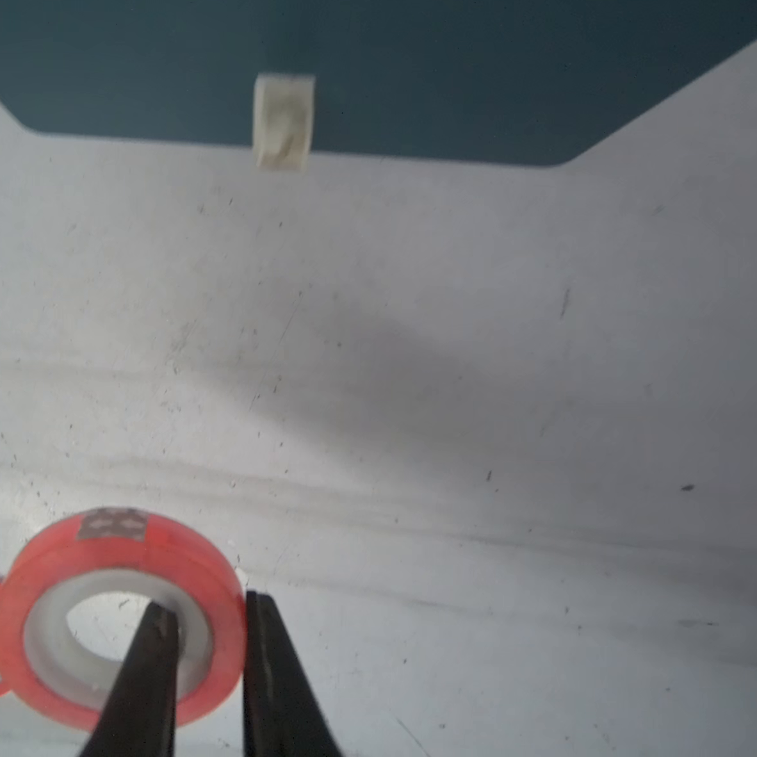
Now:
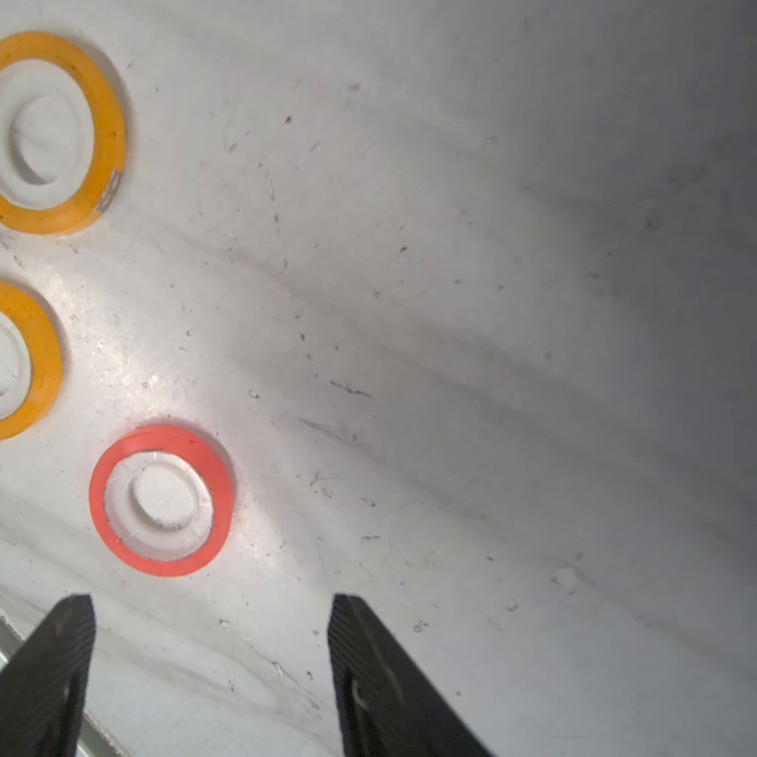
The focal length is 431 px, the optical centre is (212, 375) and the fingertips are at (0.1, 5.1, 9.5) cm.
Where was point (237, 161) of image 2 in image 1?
out of view
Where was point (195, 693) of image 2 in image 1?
out of view
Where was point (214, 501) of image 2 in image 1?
[17, 620]
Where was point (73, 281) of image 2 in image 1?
out of view
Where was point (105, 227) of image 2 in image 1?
out of view
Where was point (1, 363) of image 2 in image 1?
out of view
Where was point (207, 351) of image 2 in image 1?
out of view
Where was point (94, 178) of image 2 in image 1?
out of view
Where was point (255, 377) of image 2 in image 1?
[21, 529]
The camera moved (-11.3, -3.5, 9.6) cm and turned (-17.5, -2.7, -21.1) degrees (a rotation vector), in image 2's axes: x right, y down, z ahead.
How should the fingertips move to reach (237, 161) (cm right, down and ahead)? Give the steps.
In image 1: out of view, so can't triangulate
Estimated depth: about 13.2 cm
Right of the camera: about 0.8 cm
Down from the camera: about -6.1 cm
From the fingertips = (right, down, depth) - fingertips = (0.8, -6.1, 13.2) - (0.1, 5.1, 9.5) = (0.7, -11.2, 3.7) cm
Between the fingers? no
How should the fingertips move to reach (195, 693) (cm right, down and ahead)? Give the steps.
In image 1: out of view, so can't triangulate
Estimated depth: about 17.3 cm
Right of the camera: about -0.7 cm
Down from the camera: about 11.9 cm
From the fingertips = (right, down, depth) - fingertips = (-0.7, 11.9, 17.3) - (0.1, 5.1, 9.5) = (-0.8, 6.8, 7.8) cm
Between the fingers? no
